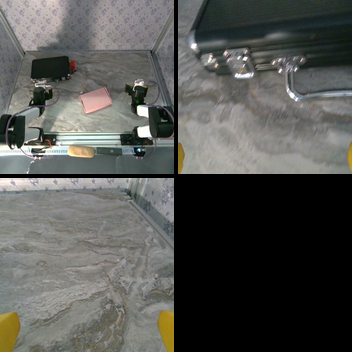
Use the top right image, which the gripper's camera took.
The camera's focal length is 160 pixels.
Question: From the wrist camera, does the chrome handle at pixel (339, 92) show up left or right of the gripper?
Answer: right

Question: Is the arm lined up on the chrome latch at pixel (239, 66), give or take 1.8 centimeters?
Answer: no

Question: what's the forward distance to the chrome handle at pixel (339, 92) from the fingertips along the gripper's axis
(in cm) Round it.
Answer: Approximately 7 centimeters.

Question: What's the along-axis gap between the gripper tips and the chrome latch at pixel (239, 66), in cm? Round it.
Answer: That'd be 10 centimeters.

